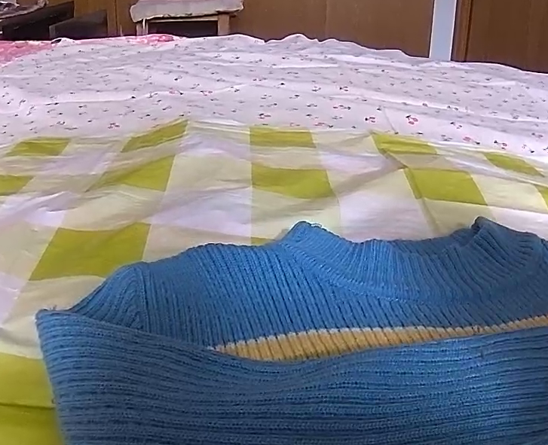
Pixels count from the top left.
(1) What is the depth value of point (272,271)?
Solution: approximately 10.2in
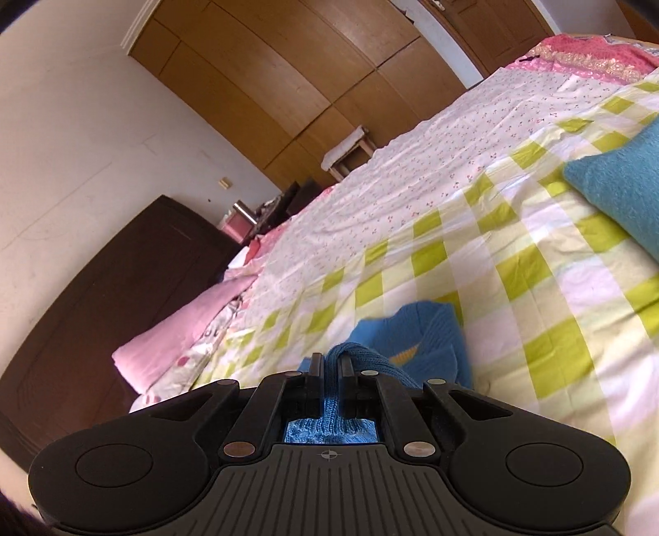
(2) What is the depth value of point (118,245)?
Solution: approximately 48.3in
